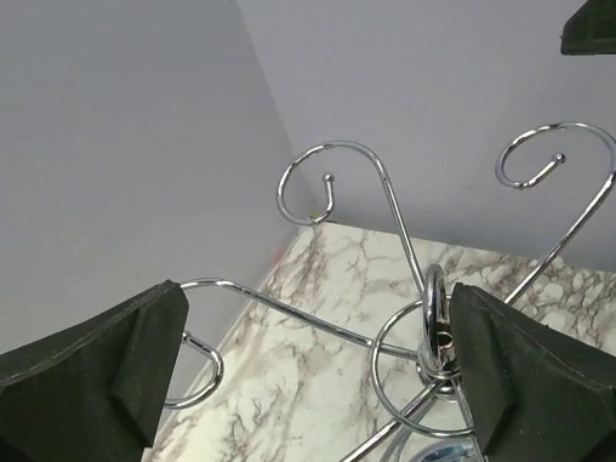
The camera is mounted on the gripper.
Input: Which is nearer to us in this shot, the surface at (421,260) or the surface at (153,193)? Tell me briefly.
Output: The surface at (153,193), by the look of it.
Input: what depth is the surface at (281,420) at
I need it in cm. Tell me briefly.
Output: Estimated at 53.2 centimeters.
Input: Can you tell if the surface at (555,64) is more than 30 centimeters away from the camera? Reply YES or NO.
Output: YES
Input: Estimate the distance from the camera to the surface at (136,143). I need it in cm. Tell me briefly.
Output: Approximately 49.9 centimeters.
